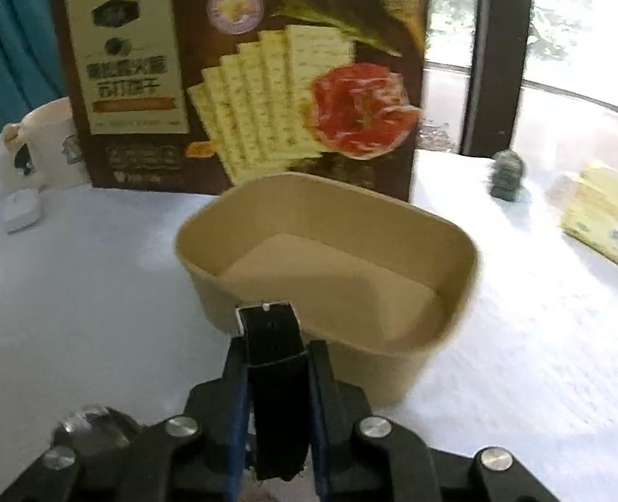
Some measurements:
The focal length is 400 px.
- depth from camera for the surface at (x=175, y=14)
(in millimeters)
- 257 millimeters.
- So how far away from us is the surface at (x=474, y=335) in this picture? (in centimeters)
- 23.5 centimeters.
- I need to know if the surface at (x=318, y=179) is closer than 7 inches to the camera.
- Nope.
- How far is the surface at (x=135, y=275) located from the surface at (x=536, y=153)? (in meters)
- 1.994 meters.
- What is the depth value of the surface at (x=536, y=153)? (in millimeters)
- 1730 millimeters.
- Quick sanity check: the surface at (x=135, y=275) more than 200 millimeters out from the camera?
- Yep.
